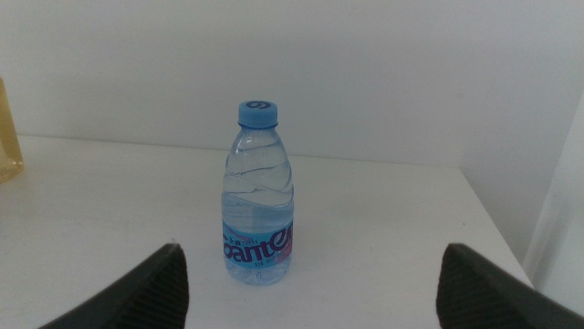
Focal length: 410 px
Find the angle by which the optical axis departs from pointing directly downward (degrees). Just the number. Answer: 65
